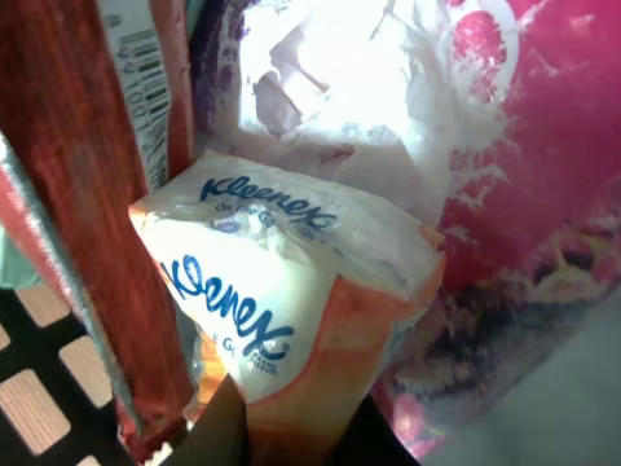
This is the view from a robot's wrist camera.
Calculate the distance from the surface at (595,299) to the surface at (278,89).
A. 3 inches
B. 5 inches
A

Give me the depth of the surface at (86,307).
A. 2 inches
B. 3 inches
B

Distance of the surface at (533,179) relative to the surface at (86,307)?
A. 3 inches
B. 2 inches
A

